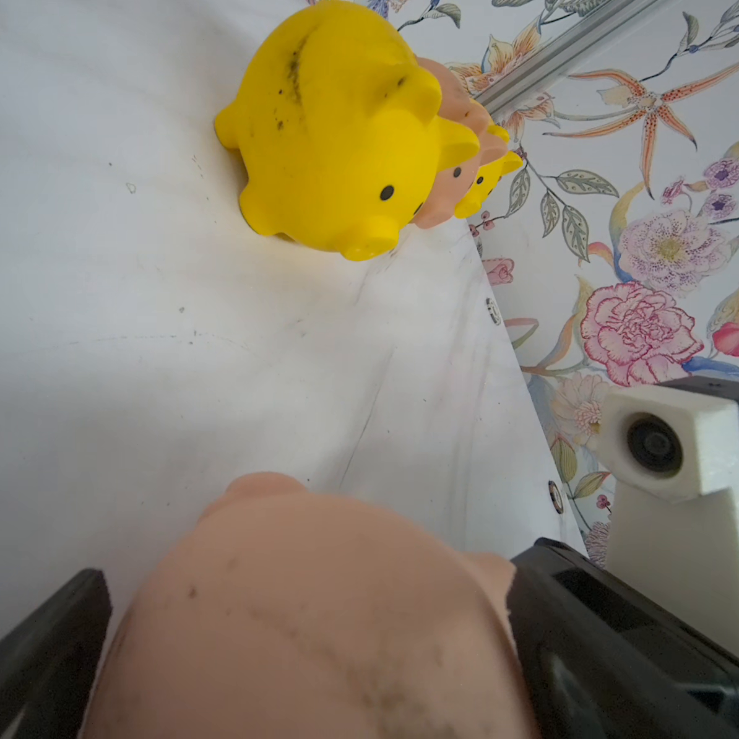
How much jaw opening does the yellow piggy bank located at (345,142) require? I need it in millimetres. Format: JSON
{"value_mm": 105}

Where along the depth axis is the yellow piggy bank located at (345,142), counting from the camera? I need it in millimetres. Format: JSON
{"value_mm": 179}

